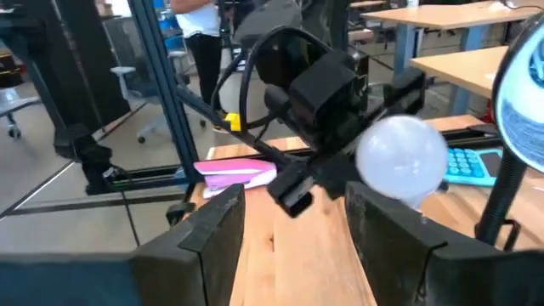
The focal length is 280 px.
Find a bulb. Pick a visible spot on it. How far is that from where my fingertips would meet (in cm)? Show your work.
Where the fingertips would meet: pixel (298, 198), depth ≈ 10.9 cm
Bulb: pixel (401, 155), depth ≈ 19.4 cm
Forward = object depth - fingertip depth = 19.4 - 10.9 = 8.5 cm
Right of the fingertips ≈ 8.1 cm
Down from the fingertips ≈ -1.6 cm
Distance = sqrt(forward^2 + right^2 + down^2) = sqrt(8.5^2 + 8.1^2 + (-1.6)^2) = 11.8 cm
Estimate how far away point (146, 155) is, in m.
2.384
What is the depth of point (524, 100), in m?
0.191
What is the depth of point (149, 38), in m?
0.514
